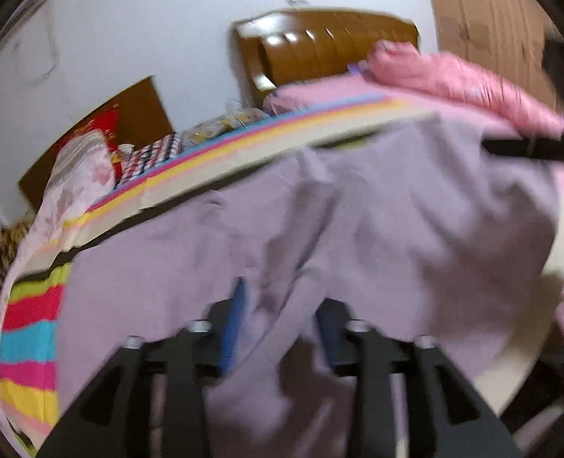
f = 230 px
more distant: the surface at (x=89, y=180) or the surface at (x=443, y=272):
surface at (x=89, y=180)
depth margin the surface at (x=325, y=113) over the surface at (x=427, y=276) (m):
0.29
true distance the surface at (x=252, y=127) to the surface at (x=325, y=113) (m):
0.16
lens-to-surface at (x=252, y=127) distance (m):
0.45
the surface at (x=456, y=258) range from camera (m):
0.14
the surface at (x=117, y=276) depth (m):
0.15
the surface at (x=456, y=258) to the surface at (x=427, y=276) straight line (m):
0.03
